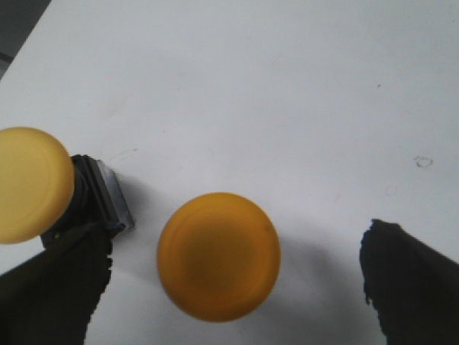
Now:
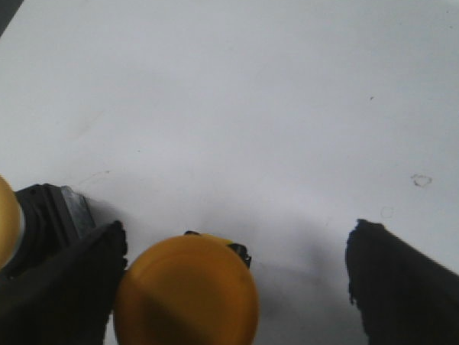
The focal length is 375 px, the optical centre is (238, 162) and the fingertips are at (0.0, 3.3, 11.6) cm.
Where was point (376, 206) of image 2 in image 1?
[380, 185]
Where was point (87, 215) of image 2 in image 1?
[117, 188]
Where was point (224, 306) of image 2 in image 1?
[251, 251]
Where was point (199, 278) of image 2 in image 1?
[229, 227]
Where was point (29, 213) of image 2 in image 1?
[77, 178]
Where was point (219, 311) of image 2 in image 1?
[247, 255]
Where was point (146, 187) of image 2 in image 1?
[170, 164]
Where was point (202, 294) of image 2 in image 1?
[232, 240]
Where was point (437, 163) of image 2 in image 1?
[438, 146]
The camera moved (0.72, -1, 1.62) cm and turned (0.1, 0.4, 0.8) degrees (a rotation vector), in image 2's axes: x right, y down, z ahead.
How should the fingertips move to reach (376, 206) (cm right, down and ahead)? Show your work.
Same point in image 1: (380, 185)
Lens distortion: small
Without the rotation = (380, 185) rotated by (-0.1, -0.4, -0.8) degrees = (377, 184)
Parallax in y = 184 − 206 = -22 px
Pixels from centre = 184 − 162 = 22 px
Depth = (focal length × move down − pixels from centre × move ahead) / parallax = (375 × (-1) − 22 × 1.62) / (-22) = (-375 − 35.64) / (-22) = -410.64 / (-22) = 18.7 cm
Right of the camera = (x − centre x) × depth / focal length = (376 − 238) × 18.7 / 375 = 6.9 cm
Down from the camera = (y − centre y) × depth / focal length = (206 − 162) × 18.7 / 375 = 2.2 cm
From the fingertips = (right, down, depth) − fingertips = (6.9, 2.2, 18.7) − (0.0, 3.3, 11.6) = (6.9, -1.1, 7.1) cm
Between the fingers? no
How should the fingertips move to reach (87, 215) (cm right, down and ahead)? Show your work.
Same point in image 1: (117, 188)
Lens distortion: small
Without the rotation = (117, 188) rotated by (-0.1, -0.4, -0.8) degrees = (114, 190)
Parallax in x = 114 − 87 = 27 px
Pixels from centre = 114 − 238 = -124 px
Depth = (focal length × move right − pixels from centre × move ahead) / parallax = (375 × 0.72 − (-124) × 1.62) / 27 = (270 − (-200.88)) / 27 = 470.88 / 27 = 17.4 cm
Right of the camera = (x − centre x) × depth / focal length = (87 − 238) × 17.4 / 375 = -7.0 cm
Down from the camera = (y − centre y) × depth / focal length = (215 − 162) × 17.4 / 375 = 2.5 cm
From the fingertips = (right, down, depth) − fingertips = (-7.0, 2.5, 17.4) − (0.0, 3.3, 11.6) = (-7.0, -0.8, 5.8) cm
Between the fingers? no
